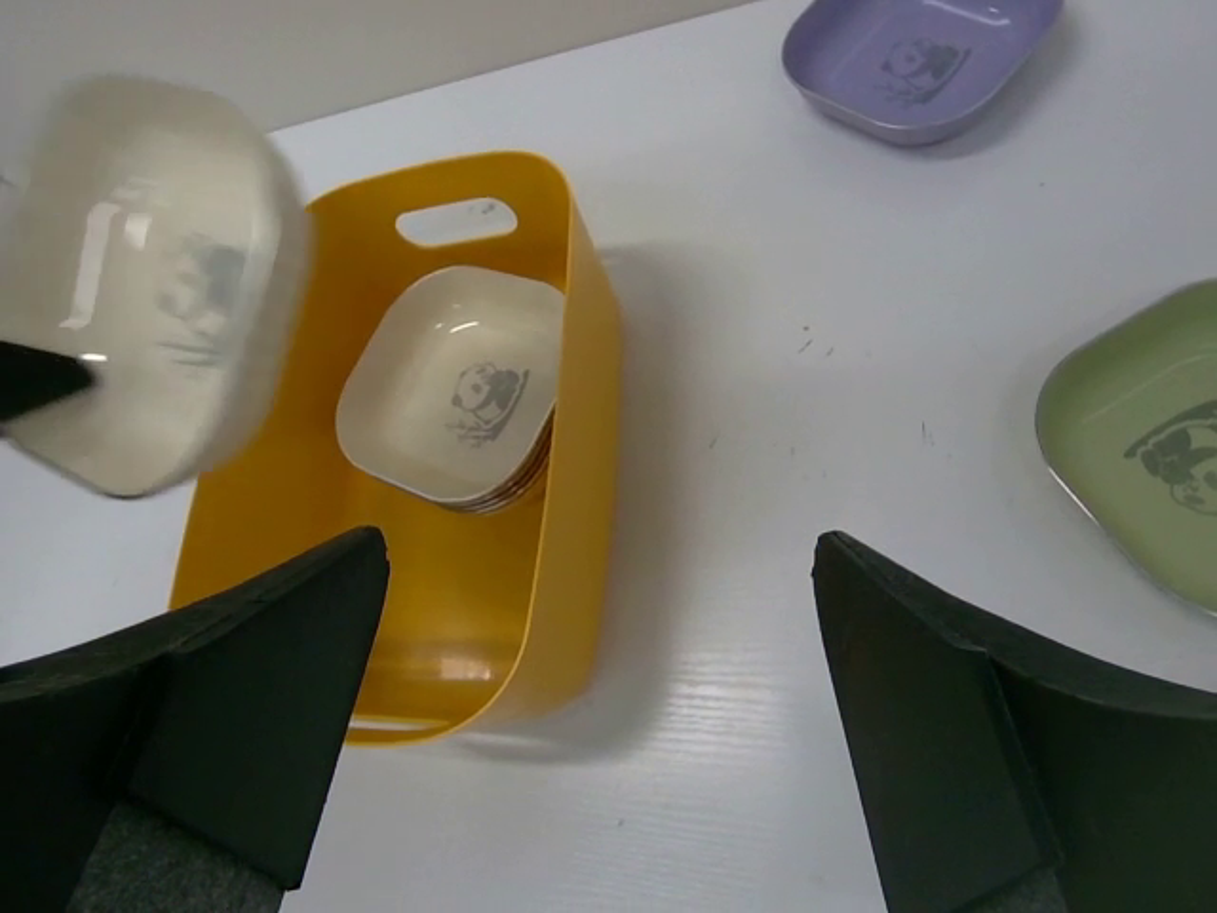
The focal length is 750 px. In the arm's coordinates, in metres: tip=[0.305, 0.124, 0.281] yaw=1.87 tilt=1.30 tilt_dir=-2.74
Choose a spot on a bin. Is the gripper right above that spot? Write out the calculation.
Bin: at (580, 381)
Where the gripper would land: (799, 686)
Gap right in the picture ≈ -0.083 m
Gap up in the picture ≈ 0.141 m
Picture right, in the arm's axes = (cos(yaw), sin(yaw)) = (cos(1.87), sin(1.87)) = (-0.295, 0.956)
Picture up, in the arm's axes = (-sin(yaw), cos(yaw)) = (-0.956, -0.295)
Move = gap right × picture right + gap up × picture up = -0.083 × (-0.295, 0.956) + 0.141 × (-0.956, -0.295) = (-0.110, -0.121) m
Goal = tip + move = (0.305, 0.124) + (-0.110, -0.121) = (0.195, 0.003) m
Distance to move = √((-0.110)² + (-0.121)²) = 0.164 m
Lined up (within 0.02 m)? 0.164 ≥ 0.02, so no
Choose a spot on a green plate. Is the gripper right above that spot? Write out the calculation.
Green plate: at (1151, 438)
Where the gripper would land: (799, 686)
Gap right in the picture ≈ 0.180 m
Gap up in the picture ≈ 0.110 m
Picture right, in the arm's axes = (cos(yaw), sin(yaw)) = (cos(1.87), sin(1.87)) = (-0.295, 0.956)
Picture up, in the arm's axes = (-sin(yaw), cos(yaw)) = (-0.956, -0.295)
Move = gap right × picture right + gap up × picture up = 0.180 × (-0.295, 0.956) + 0.110 × (-0.956, -0.295) = (-0.158, 0.140) m
Goal = tip + move = (0.305, 0.124) + (-0.158, 0.140) = (0.147, 0.264) m
Distance to move = √((-0.158)² + 0.140²) = 0.211 m
Lined up (within 0.02 m)? 0.211 ≥ 0.02, so no
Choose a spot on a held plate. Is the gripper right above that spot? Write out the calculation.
Held plate: at (154, 276)
Where the gripper would land: (799, 686)
Gap right in the picture ≈ -0.207 m
Gap up in the picture ≈ 0.139 m
Picture right, in the arm's axes = (cos(yaw), sin(yaw)) = (cos(1.87), sin(1.87)) = (-0.295, 0.956)
Picture up, in the arm's axes = (-sin(yaw), cos(yaw)) = (-0.956, -0.295)
Move = gap right × picture right + gap up × picture up = -0.207 × (-0.295, 0.956) + 0.139 × (-0.956, -0.295) = (-0.072, -0.239) m
Goal = tip + move = (0.305, 0.124) + (-0.072, -0.239) = (0.233, -0.115) m
Distance to move = √((-0.072)² + (-0.239)²) = 0.250 m
Lined up (within 0.02 m)? 0.250 ≥ 0.02, so no
